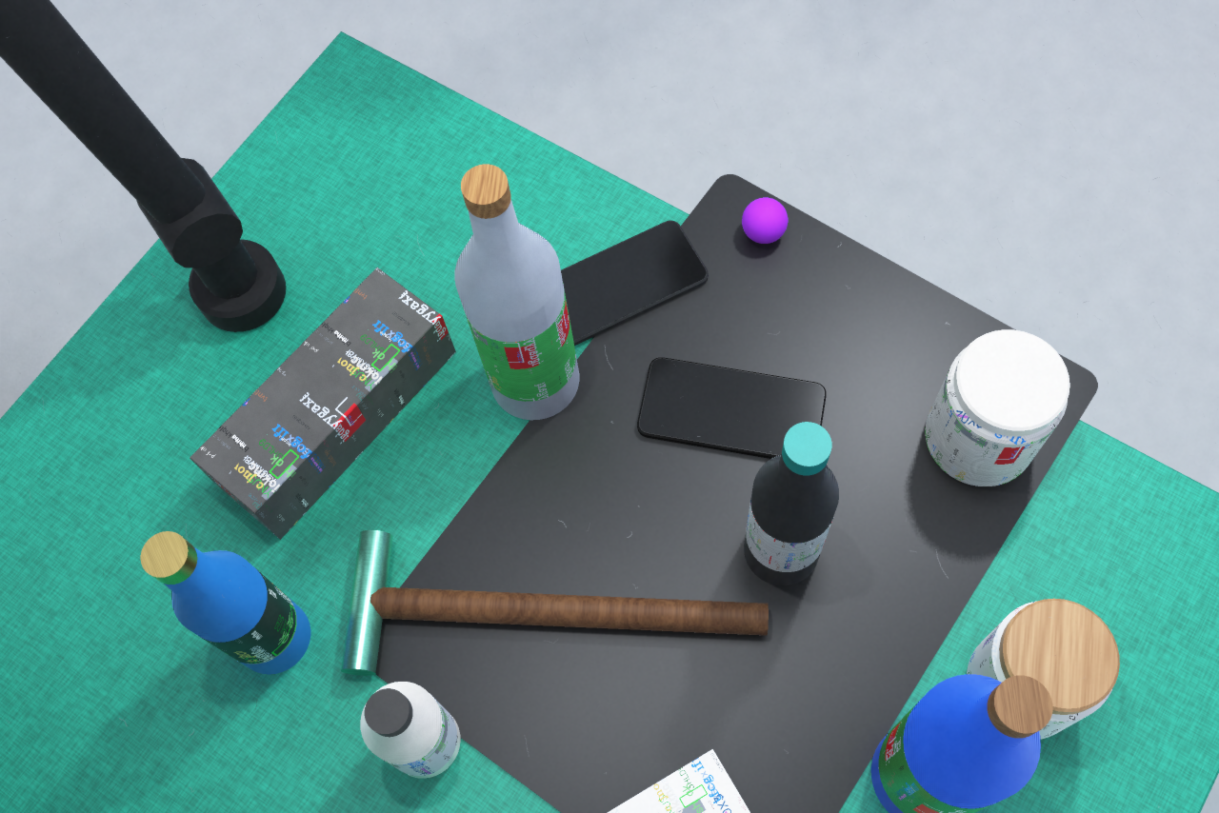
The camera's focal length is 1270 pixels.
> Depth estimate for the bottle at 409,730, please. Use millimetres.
857 mm
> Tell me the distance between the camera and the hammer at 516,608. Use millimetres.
979 mm
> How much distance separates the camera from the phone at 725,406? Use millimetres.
1053 mm
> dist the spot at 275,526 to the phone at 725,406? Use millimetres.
377 mm
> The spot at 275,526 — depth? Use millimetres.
1018 mm
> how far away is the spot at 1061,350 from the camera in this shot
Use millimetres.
1874 mm
